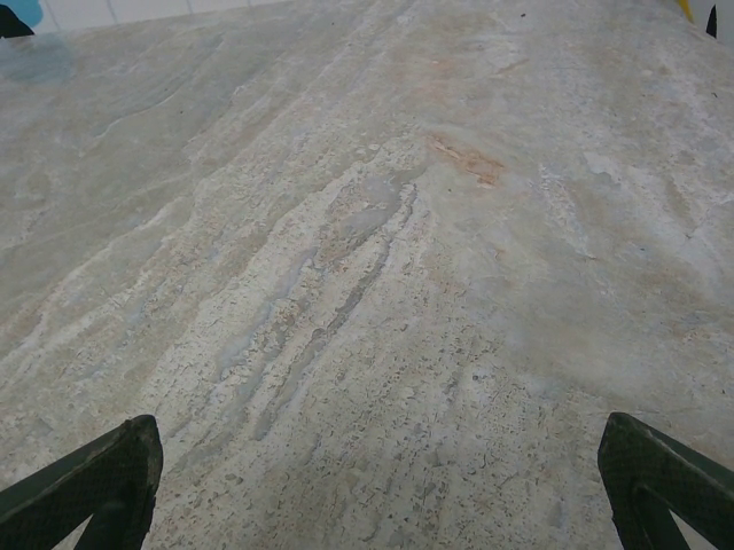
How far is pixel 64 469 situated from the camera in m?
0.070

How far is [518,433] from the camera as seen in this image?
0.421 feet

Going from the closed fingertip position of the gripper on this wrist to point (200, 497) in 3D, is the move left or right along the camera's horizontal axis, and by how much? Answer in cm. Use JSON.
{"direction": "left", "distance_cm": 5.0}

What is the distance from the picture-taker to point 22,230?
0.718 feet

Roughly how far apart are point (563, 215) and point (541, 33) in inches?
7.86

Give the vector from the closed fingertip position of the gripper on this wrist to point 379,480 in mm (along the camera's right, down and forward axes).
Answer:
(0, 22, 29)

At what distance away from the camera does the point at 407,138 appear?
240mm

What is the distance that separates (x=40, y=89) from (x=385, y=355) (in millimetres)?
362

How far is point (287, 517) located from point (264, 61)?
1.035 ft

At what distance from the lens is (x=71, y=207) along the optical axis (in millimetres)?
229

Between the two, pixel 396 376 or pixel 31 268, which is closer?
pixel 396 376

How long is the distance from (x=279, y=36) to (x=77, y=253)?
255 mm

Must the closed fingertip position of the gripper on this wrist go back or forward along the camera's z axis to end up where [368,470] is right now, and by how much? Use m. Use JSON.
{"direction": "forward", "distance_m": 0.031}

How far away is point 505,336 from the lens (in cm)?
15.1

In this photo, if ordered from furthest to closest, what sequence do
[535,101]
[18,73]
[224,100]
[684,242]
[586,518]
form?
[18,73] > [224,100] > [535,101] > [684,242] > [586,518]

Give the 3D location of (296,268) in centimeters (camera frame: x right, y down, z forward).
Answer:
(-3.0, -0.3, 18.2)

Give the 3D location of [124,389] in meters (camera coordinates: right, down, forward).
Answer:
(-0.084, 0.039, 0.152)

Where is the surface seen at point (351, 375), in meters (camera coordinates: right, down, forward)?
(-0.006, 0.033, 0.147)

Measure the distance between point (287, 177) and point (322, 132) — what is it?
0.144ft

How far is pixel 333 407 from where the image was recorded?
14.0cm

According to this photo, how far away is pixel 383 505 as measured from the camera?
119 millimetres

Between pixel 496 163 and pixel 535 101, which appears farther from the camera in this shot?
pixel 535 101

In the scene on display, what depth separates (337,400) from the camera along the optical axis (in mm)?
141

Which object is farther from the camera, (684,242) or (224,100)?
(224,100)

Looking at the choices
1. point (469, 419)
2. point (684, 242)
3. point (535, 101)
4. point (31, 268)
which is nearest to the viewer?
point (469, 419)

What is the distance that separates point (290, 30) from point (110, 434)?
374 millimetres

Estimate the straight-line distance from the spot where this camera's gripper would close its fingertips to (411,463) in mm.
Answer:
37
